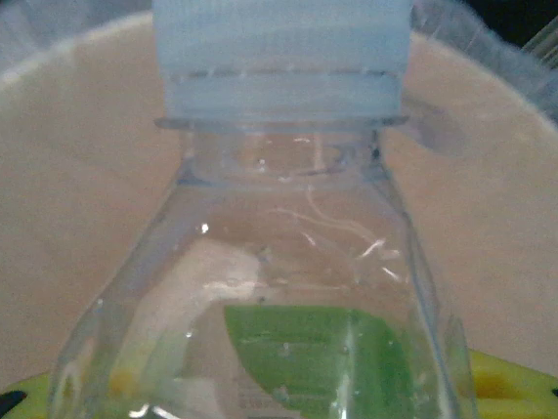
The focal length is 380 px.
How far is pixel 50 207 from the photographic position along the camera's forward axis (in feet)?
0.61

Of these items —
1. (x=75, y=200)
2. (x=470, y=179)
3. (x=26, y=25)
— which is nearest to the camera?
(x=26, y=25)

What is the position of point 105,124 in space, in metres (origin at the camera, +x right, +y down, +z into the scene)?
(-0.078, -0.038, 0.170)

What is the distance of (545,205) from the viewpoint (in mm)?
146

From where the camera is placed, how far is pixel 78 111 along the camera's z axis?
155 mm

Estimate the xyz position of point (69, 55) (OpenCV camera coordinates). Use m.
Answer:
(-0.074, -0.054, 0.133)

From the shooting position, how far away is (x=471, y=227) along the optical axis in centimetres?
18.1

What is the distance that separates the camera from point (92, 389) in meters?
0.07

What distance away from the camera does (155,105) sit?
0.577 ft

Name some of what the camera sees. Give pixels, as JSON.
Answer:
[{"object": "green bottle", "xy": [286, 291]}]

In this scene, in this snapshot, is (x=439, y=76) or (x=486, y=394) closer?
(x=486, y=394)

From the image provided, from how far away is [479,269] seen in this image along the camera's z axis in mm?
185

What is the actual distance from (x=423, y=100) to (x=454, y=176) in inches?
1.60

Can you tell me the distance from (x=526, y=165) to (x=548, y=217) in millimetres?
22

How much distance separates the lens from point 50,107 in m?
0.14

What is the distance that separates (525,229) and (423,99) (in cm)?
6.8

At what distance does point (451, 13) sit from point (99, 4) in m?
0.13

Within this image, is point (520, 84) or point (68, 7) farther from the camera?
point (520, 84)
